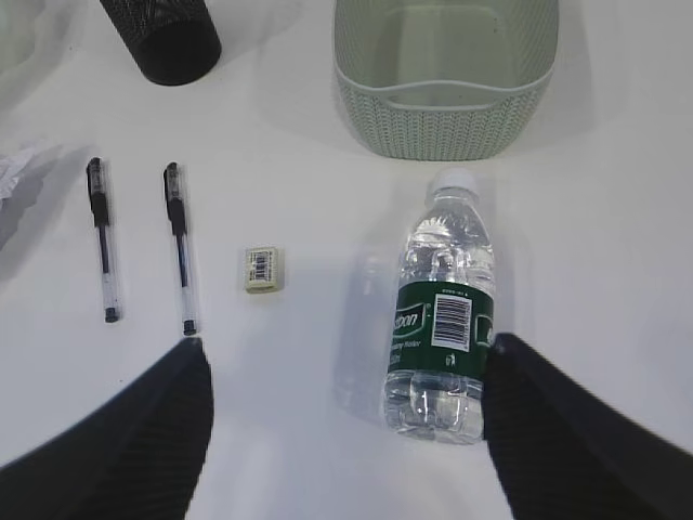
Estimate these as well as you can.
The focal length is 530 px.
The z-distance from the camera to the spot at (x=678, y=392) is 33 cm.
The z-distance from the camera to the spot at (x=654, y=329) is 34 cm.
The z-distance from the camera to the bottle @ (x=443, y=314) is 30 cm.
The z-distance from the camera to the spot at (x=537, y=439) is 9 cm.
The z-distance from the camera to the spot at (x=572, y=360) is 34 cm.
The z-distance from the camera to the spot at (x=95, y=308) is 39 cm.
